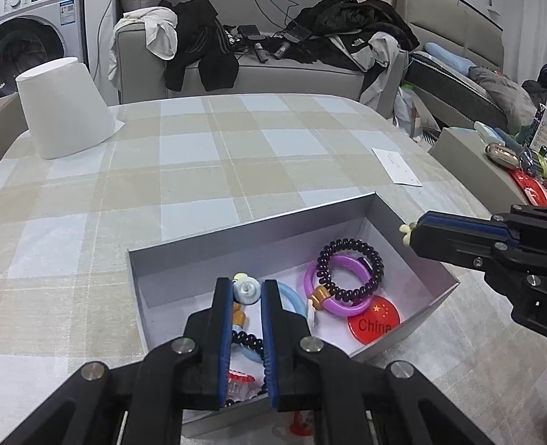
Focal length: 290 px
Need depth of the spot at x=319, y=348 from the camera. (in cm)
Approximately 7.6 cm.
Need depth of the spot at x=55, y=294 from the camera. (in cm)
Approximately 17.4 cm.
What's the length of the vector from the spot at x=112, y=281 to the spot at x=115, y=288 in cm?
Approximately 0.8 cm.
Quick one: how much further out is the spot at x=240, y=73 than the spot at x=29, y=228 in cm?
Approximately 81.6 cm.
